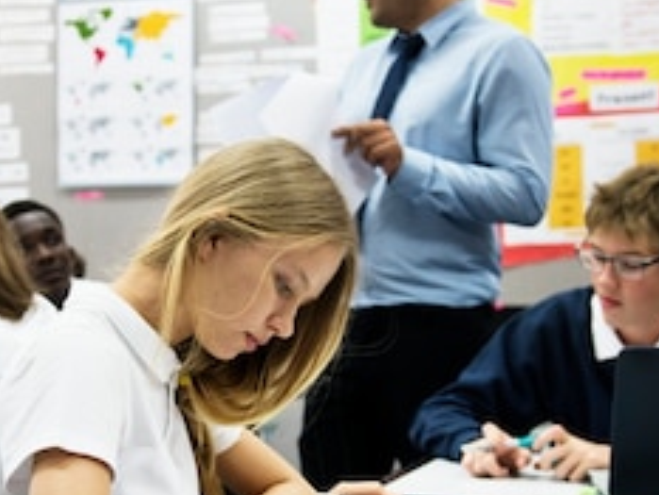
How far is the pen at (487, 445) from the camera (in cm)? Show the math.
Opposite edges: (460, 450), (533, 442)
True span parallel to the image plane ≈ 11.4 cm
Span in the image = √((533 - 460)² + (450 - 442)²) = 73 px
Focal length ≈ 1500 px
Depth = focal length · true span / span in the image = 1500 · 11.4 / 73 = 234.2 cm
